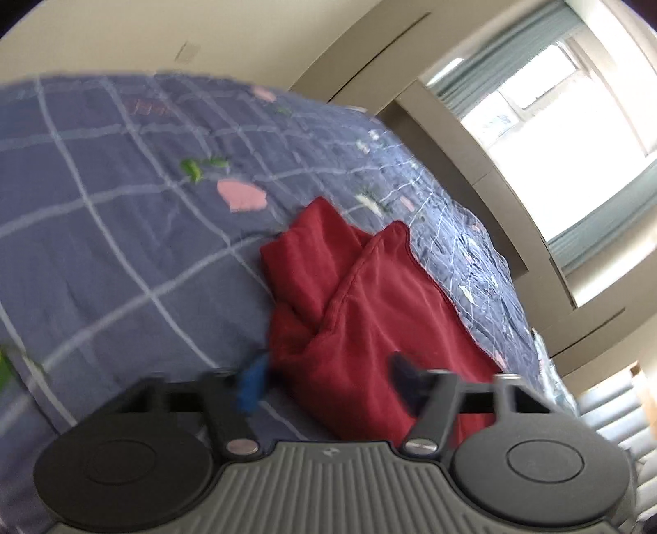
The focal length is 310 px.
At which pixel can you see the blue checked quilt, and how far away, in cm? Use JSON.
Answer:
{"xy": [102, 226], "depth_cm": 12.1}

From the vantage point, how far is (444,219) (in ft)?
2.88

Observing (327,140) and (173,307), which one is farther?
(327,140)

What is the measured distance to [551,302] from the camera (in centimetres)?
170.9

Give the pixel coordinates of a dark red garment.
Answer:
(370, 295)

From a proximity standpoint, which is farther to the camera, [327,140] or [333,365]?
[327,140]

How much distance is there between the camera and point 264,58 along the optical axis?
124.4 centimetres

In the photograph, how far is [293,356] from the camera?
0.487ft

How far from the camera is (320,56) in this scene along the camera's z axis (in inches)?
60.93

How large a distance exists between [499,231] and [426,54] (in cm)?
120.9

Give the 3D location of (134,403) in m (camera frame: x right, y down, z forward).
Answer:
(-0.062, 0.037, 0.075)

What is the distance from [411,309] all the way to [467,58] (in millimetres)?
2288

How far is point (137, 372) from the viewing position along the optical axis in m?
0.10

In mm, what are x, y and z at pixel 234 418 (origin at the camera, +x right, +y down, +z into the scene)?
(-26, 36, 72)

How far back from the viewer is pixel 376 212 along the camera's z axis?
16.60 inches

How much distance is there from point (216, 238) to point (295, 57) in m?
1.79

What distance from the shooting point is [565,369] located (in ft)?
5.99

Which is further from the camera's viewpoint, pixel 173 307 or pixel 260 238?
pixel 260 238

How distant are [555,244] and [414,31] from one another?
1.85 meters
